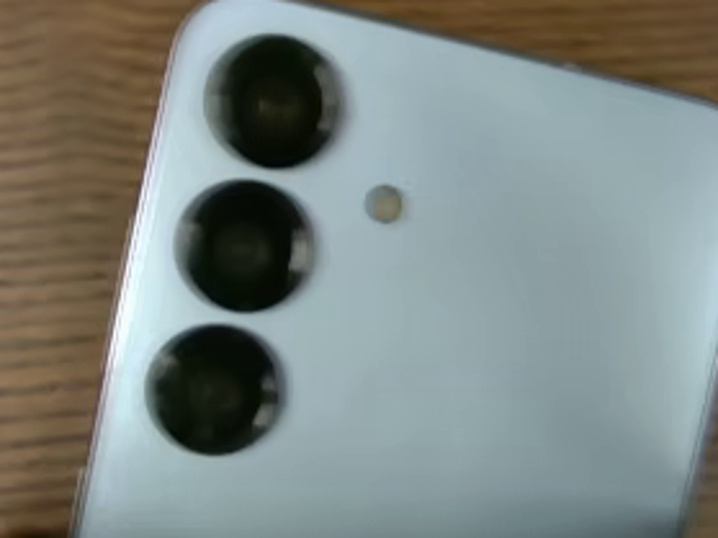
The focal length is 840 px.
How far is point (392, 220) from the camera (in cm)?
9.3
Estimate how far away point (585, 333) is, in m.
0.095
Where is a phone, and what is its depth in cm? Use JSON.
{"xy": [441, 235], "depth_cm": 9.3}
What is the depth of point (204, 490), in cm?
9.2
